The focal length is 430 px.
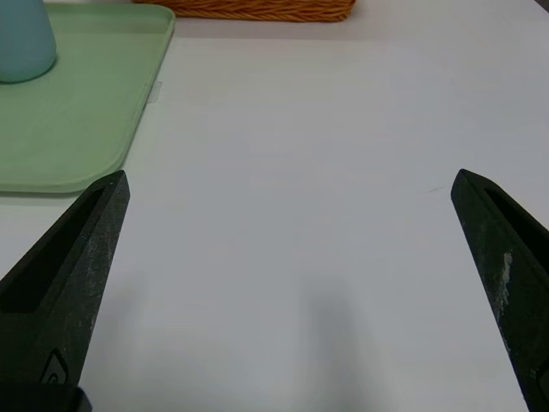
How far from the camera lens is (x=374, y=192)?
270 mm

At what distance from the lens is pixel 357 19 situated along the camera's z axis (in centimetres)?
44.9

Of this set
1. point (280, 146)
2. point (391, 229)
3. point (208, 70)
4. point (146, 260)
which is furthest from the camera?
point (208, 70)

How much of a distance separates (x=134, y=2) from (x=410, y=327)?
0.41 metres

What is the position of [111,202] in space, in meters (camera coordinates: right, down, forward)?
(-0.041, -0.001, 0.105)

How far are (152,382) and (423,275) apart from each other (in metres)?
0.14

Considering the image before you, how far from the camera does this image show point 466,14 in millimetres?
467

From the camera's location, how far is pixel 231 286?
0.714ft

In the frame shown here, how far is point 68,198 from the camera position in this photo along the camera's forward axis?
0.25 m

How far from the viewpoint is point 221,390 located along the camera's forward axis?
0.598 feet

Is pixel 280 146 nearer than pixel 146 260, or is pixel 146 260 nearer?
pixel 146 260

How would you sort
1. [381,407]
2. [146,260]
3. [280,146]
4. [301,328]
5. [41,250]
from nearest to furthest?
[41,250], [381,407], [301,328], [146,260], [280,146]

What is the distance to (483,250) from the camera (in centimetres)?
10.4

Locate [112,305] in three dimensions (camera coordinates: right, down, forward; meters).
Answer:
(-0.080, 0.049, 0.206)

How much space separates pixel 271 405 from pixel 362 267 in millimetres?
87

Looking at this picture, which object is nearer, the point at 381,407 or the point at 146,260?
the point at 381,407

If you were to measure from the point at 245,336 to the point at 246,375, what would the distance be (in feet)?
0.06

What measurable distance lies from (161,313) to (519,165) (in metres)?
0.25

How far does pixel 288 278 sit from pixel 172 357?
0.228ft

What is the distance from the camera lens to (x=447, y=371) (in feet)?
0.64

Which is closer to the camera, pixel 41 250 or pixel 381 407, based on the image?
pixel 41 250

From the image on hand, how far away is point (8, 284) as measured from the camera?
7.6 cm

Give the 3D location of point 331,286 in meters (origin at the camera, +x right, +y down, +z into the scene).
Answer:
(0.029, 0.042, 0.221)
